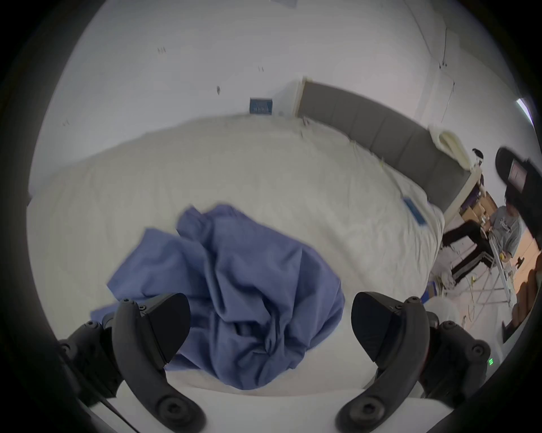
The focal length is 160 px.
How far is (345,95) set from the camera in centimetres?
66.9

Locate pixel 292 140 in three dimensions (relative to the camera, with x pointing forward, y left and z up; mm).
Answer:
(634, -91, 329)

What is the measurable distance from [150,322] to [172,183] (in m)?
0.389

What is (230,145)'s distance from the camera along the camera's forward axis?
0.528 metres

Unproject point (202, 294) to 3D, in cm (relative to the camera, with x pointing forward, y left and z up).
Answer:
(20.0, 10.0, -11.2)

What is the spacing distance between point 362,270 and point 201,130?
2.623 feet

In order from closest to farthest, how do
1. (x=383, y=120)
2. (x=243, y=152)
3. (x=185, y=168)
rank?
(x=185, y=168), (x=243, y=152), (x=383, y=120)

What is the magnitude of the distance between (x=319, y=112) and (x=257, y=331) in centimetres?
111.4

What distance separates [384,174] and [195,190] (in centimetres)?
73.6

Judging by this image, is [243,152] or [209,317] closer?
[209,317]

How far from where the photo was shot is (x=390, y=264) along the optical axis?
302 millimetres

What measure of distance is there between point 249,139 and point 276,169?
0.242 metres

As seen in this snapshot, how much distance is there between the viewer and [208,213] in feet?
0.945

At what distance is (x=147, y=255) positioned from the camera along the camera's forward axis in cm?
20.7

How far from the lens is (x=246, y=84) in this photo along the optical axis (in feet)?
2.556

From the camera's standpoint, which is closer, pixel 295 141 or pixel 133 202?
pixel 133 202

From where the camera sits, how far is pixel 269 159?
49.1cm

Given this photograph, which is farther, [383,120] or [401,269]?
[383,120]

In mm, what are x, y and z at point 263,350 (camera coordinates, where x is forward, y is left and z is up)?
(155, 10, -168)

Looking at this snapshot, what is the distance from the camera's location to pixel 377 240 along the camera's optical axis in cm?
34.4

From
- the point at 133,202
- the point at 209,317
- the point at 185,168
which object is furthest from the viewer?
the point at 185,168

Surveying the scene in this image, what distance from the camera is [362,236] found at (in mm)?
345

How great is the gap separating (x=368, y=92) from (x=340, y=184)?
1805mm
